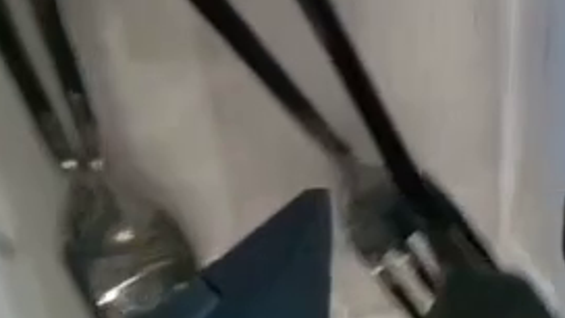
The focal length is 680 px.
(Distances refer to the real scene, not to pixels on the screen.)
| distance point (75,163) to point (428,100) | 3.0 inches. |
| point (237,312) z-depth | 2.7 inches. |
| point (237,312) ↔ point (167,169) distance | 3.4 inches. |
